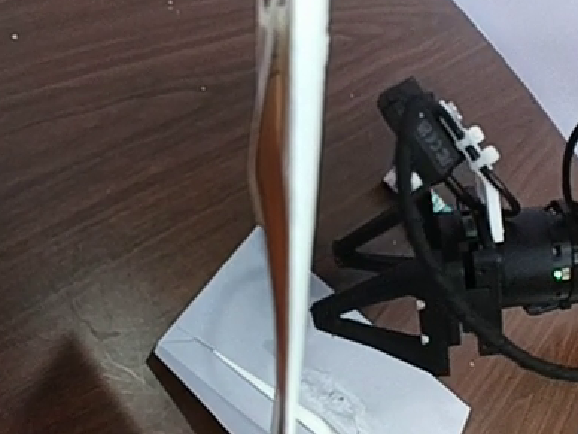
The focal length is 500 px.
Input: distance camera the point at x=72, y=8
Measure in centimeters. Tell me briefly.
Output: 36.0 centimeters or so.
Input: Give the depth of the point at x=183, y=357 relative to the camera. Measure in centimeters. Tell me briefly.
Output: Approximately 28.3 centimeters.
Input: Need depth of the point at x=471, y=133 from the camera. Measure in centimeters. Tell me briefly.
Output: 24.3 centimeters or so.
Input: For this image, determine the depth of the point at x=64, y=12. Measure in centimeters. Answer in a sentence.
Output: It's about 35.4 centimeters away.
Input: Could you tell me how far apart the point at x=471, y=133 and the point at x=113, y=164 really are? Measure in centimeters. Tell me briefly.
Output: Around 22.2 centimeters.
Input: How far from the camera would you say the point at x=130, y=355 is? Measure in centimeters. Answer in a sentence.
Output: It's roughly 27.0 centimeters from the lens.
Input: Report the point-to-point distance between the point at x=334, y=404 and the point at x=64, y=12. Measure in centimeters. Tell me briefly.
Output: About 35.8 centimeters apart.
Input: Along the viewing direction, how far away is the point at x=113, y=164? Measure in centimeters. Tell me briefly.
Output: Looks like 31.8 centimeters.
